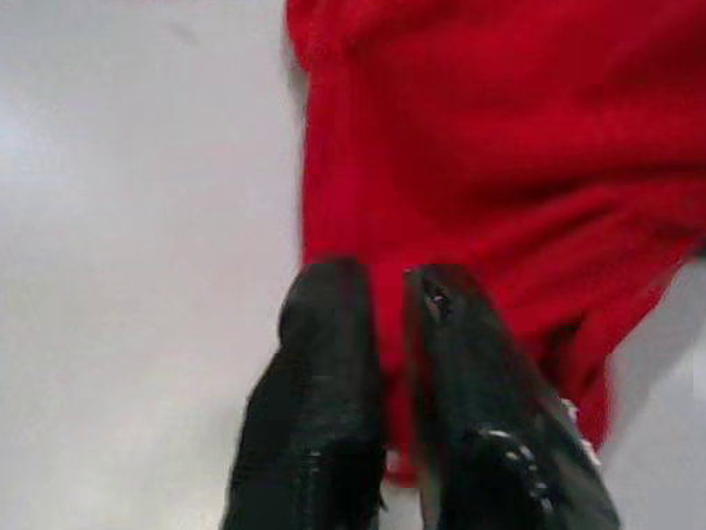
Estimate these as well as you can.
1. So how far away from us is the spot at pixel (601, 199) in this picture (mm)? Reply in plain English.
From the viewpoint of this photo, the spot at pixel (601, 199) is 137 mm away.
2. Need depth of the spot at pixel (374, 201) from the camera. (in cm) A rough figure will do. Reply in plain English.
From the lens, the spot at pixel (374, 201) is about 18 cm away.
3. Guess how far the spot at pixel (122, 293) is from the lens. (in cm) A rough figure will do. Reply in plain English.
The spot at pixel (122, 293) has a depth from the camera of 21 cm.
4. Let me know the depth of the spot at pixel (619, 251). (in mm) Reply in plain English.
Seen from the camera, the spot at pixel (619, 251) lies at a depth of 137 mm.
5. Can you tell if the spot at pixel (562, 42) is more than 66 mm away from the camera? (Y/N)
Y.
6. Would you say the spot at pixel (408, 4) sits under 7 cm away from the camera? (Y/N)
N.
